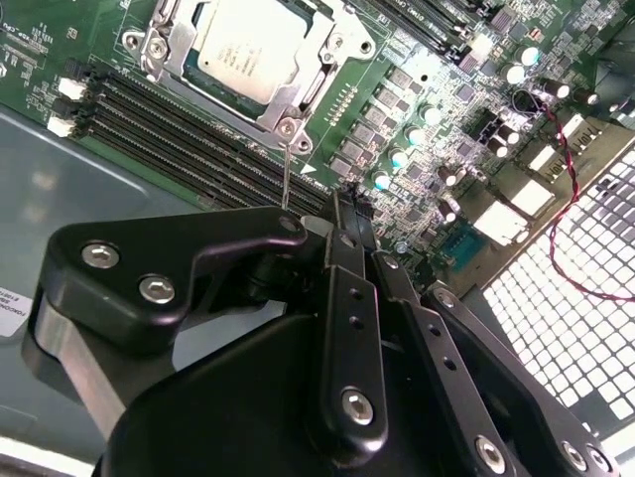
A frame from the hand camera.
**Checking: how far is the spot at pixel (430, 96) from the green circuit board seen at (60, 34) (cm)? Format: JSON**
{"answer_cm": 17.9}

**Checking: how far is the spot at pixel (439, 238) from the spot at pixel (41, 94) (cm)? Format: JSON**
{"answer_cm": 22.7}

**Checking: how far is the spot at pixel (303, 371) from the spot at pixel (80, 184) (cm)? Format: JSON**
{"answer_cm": 18.5}

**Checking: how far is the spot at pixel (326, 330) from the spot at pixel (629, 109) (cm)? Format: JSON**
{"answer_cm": 18.0}

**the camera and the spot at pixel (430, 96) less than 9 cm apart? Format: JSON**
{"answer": false}

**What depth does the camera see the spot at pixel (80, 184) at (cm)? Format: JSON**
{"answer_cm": 20.4}

